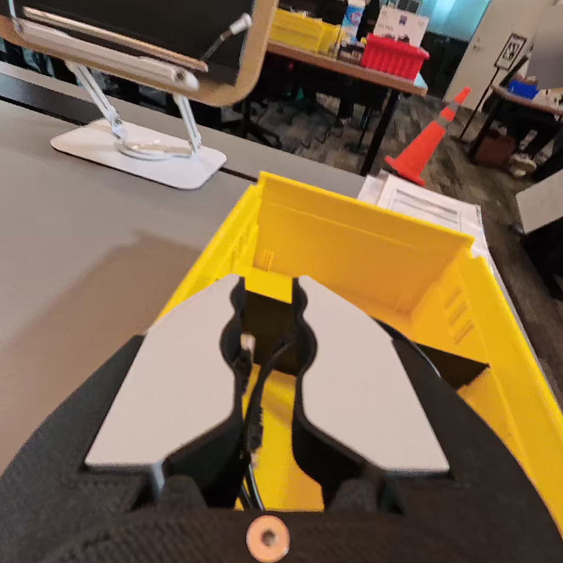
**Is the yellow bin located at (349, 233) nearer to the camera than the white stand located at (142, 157), or the other way round?**
the yellow bin

**Is the spot at pixel (446, 160) nearer to the camera than the grey table located at (35, 287), or the other way round?**
the grey table located at (35, 287)

**Is the orange cone located at (425, 144) nearer to the camera than the spot at pixel (561, 335), or the other way round?**
the spot at pixel (561, 335)

**Is the spot at pixel (413, 321) nearer to the camera than the spot at pixel (402, 437), or the other way round?**
the spot at pixel (402, 437)

